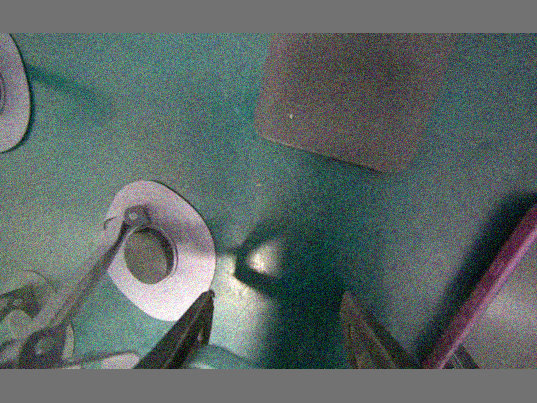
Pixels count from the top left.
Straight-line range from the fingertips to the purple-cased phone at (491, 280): 9 centimetres.
